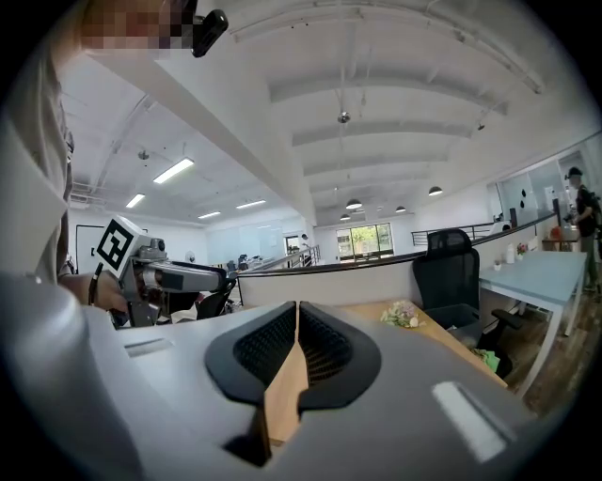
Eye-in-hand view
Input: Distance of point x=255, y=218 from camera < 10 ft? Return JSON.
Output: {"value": false}
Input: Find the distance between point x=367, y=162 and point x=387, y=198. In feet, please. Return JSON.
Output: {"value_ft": 9.4}
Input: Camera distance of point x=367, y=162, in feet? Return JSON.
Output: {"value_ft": 14.1}
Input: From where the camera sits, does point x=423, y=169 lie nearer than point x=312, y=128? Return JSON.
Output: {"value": false}
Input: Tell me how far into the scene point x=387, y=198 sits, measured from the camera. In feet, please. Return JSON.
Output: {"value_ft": 20.5}
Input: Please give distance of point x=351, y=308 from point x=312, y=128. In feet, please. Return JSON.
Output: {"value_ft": 12.1}
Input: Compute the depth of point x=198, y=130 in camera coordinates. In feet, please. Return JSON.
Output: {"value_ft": 2.7}
